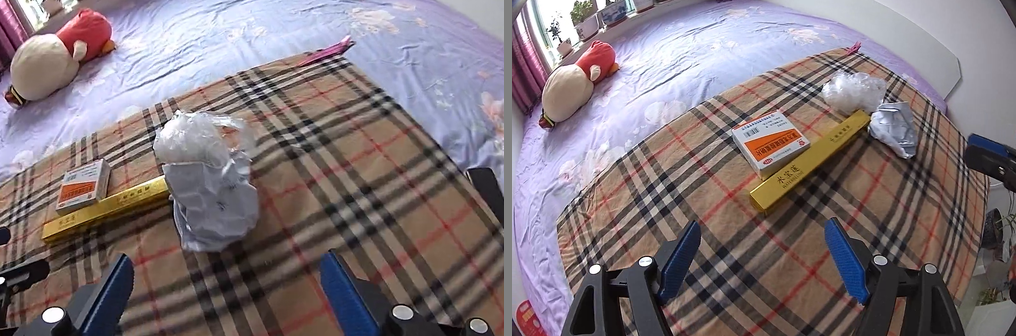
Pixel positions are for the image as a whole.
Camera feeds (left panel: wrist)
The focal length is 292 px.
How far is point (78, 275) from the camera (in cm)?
20.7
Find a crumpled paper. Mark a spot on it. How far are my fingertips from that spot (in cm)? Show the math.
Where the fingertips would meet: at (231, 259), depth ≈ 12.9 cm
Crumpled paper: at (215, 208), depth ≈ 18.0 cm
Forward = object depth − fingertip depth = 18.0 − 12.9 = 5.1 cm
Right of the fingertips ≈ -1.0 cm
Down from the fingertips ≈ -1.9 cm
Straight-line distance = √(forward² + right² + down²) = √(5.1² + (-1.0)² + (-1.9)²) = 5.5 cm
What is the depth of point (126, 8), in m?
1.347
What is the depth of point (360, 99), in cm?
25.3
